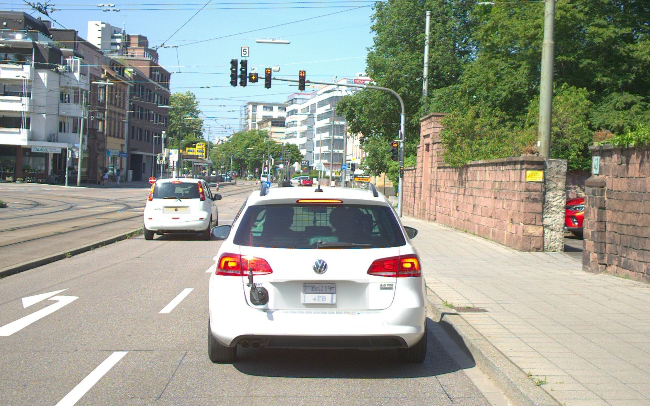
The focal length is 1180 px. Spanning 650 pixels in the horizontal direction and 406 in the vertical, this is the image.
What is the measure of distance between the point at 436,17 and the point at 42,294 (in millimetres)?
45499

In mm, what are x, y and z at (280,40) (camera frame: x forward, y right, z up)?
(59011, -2215, 8095)

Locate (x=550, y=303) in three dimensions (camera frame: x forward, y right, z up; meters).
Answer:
(13.75, 2.63, -1.16)

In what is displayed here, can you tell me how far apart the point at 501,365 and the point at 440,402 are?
41.3 inches

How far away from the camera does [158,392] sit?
841 cm

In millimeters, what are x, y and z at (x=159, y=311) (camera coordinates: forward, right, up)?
(13470, -1886, -1233)

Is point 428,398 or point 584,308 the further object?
point 584,308

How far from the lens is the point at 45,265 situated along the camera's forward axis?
794 inches

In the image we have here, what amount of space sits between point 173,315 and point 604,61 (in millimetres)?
34360

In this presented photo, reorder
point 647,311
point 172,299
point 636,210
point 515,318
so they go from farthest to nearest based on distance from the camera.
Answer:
point 636,210 → point 172,299 → point 647,311 → point 515,318

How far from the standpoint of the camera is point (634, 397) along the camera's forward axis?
25.4ft

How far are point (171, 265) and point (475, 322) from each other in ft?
32.3

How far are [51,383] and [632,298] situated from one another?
324 inches

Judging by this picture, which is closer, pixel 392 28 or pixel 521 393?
pixel 521 393

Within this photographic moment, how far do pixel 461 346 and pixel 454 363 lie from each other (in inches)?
41.7

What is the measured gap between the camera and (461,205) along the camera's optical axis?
36438 millimetres

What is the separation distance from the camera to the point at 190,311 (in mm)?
13513

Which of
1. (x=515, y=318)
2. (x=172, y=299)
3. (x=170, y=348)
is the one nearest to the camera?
(x=170, y=348)

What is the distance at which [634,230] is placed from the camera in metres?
17.7

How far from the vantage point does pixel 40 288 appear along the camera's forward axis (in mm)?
16271

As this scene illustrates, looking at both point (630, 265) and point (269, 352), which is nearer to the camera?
point (269, 352)

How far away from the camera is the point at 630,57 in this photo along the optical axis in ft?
153

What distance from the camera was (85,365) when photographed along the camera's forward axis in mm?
9581
